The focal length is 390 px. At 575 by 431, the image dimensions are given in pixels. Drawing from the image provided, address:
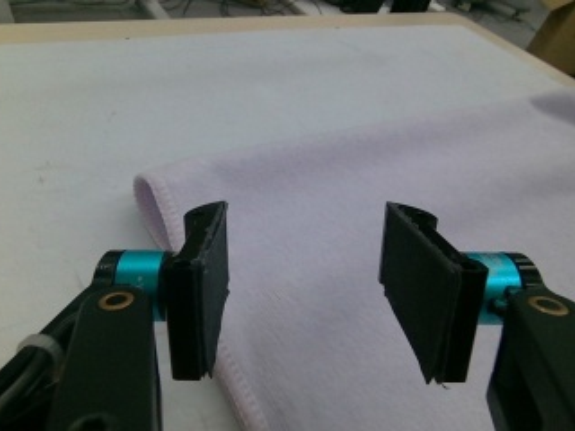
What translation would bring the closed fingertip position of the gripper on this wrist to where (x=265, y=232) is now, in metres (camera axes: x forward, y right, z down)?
(0.071, -0.015, 0.001)

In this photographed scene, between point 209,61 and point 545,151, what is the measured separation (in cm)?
25.7

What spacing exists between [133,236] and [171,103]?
107mm

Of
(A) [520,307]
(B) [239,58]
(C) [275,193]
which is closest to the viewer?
(A) [520,307]

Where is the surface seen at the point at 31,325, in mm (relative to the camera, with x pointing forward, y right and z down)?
(132, -90, 39)

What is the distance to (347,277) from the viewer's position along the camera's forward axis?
0.179 metres

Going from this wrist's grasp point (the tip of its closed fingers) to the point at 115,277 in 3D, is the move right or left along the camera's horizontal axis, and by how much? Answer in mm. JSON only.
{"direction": "left", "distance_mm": 38}

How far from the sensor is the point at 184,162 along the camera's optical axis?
0.180 metres

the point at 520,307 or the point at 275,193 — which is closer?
the point at 520,307

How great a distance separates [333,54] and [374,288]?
0.234 m

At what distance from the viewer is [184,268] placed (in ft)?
0.232

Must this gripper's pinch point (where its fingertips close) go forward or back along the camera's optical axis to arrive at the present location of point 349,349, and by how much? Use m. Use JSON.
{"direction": "forward", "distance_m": 0.041}

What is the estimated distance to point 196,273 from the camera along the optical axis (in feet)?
0.233

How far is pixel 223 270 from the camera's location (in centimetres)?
9.4

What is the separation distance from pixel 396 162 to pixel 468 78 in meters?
0.186

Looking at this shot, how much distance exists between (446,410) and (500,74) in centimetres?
35.7

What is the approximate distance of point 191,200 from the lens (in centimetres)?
17.1

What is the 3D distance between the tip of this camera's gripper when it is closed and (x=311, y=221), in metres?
0.083

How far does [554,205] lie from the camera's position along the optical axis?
0.842 feet

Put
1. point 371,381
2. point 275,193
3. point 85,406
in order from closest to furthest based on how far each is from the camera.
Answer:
point 85,406, point 371,381, point 275,193

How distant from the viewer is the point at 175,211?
0.161 m

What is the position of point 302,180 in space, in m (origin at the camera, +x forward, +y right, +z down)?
(0.210, 0.008, -0.019)

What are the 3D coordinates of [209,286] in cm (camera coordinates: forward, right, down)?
(7.8, -1.6, 1.4)

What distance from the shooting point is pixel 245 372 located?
0.138 meters

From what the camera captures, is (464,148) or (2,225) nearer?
(2,225)

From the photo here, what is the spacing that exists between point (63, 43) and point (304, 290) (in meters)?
0.237

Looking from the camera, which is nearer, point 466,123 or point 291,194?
point 291,194
